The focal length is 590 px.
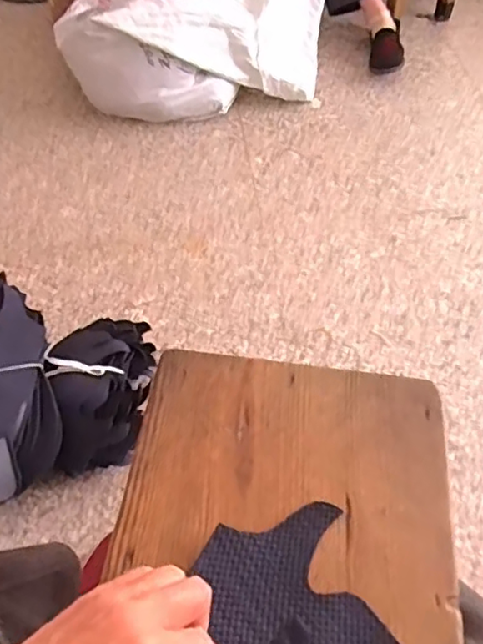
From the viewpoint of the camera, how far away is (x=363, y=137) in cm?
131.8

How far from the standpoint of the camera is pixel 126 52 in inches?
46.65

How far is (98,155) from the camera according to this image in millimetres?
1256

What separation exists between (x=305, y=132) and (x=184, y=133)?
27.2 cm

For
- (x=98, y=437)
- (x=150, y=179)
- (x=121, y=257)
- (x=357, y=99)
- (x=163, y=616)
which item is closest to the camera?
(x=163, y=616)

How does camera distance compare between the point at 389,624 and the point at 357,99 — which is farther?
the point at 357,99

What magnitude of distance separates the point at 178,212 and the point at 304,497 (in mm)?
833

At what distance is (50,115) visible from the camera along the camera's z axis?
129.7 centimetres

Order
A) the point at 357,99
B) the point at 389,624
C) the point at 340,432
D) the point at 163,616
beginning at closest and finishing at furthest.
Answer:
1. the point at 163,616
2. the point at 389,624
3. the point at 340,432
4. the point at 357,99

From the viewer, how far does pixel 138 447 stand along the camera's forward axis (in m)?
0.457

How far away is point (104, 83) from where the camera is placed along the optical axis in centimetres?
125.0

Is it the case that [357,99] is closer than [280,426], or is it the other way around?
[280,426]

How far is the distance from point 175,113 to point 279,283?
1.678 feet

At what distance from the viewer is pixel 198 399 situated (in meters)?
0.474

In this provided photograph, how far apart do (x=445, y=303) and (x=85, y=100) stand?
35.40 inches

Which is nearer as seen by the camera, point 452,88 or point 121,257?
point 121,257

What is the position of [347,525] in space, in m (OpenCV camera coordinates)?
(0.073, 0.140, 0.420)

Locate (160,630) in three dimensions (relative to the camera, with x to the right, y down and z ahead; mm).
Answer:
(-41, 157, 312)

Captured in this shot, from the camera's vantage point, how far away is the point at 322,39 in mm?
1508

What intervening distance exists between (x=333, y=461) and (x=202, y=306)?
622mm

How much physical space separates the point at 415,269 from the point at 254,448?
2.412 ft

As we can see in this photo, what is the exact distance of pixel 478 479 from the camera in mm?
860

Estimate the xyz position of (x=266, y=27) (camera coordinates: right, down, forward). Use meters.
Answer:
(0.055, -0.652, 1.279)
